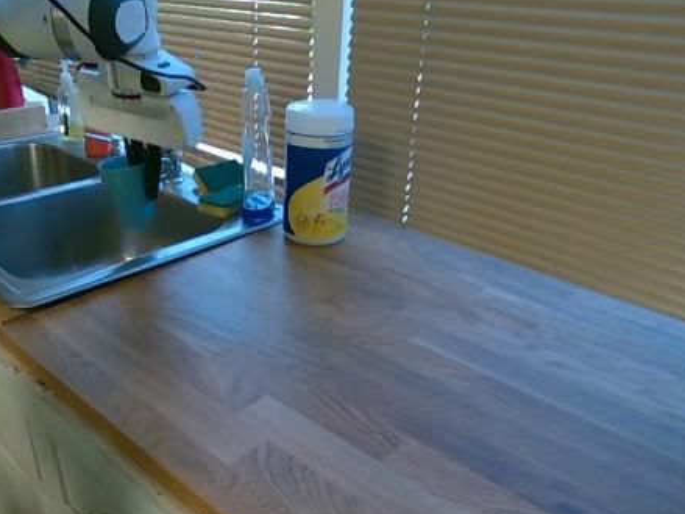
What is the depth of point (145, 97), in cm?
81.0
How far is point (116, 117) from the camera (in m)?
0.873
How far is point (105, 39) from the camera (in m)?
0.684
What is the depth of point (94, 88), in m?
0.863
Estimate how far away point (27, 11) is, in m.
0.682
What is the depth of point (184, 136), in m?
0.823
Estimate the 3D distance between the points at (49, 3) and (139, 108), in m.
0.190
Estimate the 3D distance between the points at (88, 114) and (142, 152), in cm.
9.9
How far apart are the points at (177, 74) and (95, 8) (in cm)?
14.4
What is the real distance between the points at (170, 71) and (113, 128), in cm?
14.7
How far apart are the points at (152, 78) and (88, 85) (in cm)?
13.8
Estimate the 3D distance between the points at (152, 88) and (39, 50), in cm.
13.9
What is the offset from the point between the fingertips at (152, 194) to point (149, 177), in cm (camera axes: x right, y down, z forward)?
0.2, -1.8, -3.4
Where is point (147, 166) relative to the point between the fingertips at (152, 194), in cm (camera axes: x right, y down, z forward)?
0.2, -3.1, -4.5
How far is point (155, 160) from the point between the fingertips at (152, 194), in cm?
6.5
